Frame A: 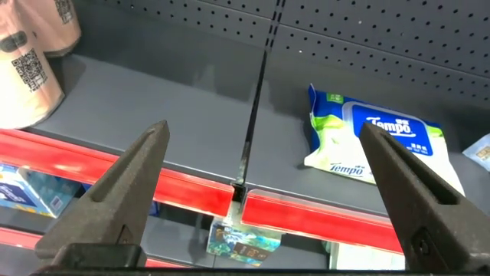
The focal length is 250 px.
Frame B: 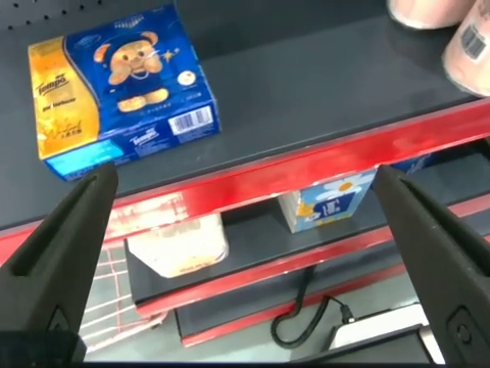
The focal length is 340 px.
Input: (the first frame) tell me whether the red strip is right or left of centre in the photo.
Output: right
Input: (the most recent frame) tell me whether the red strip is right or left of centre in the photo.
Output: right
